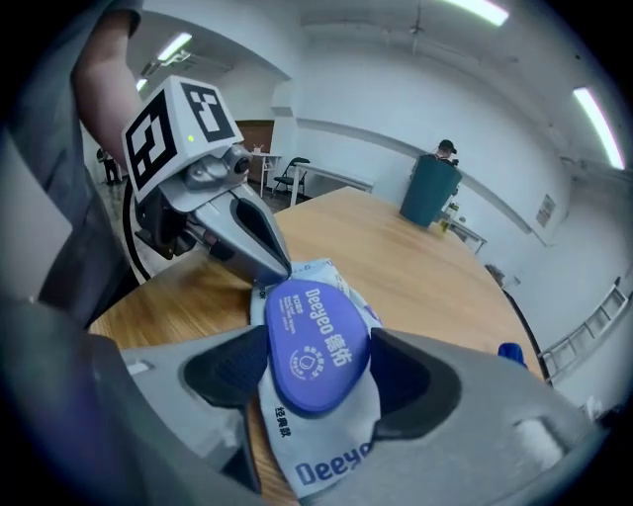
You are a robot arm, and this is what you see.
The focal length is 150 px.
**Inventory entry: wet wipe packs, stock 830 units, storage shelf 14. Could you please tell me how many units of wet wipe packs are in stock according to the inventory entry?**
There are 830 units of wet wipe packs in stock.

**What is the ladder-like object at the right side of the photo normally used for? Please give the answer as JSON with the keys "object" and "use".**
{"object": "ladder", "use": "climbing up to reach high places"}

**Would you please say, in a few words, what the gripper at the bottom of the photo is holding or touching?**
A packet with a purple lid

**whats closer to the camera pixel (x=325, y=192) or the shut lid at (x=314, y=331)**
the shut lid at (x=314, y=331)

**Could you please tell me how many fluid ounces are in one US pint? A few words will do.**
16 US fluid ounces

**How far from the shut lid at (x=314, y=331) is pixel (x=305, y=193) in inches?**
~114.3in

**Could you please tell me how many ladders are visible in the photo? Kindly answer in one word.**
One

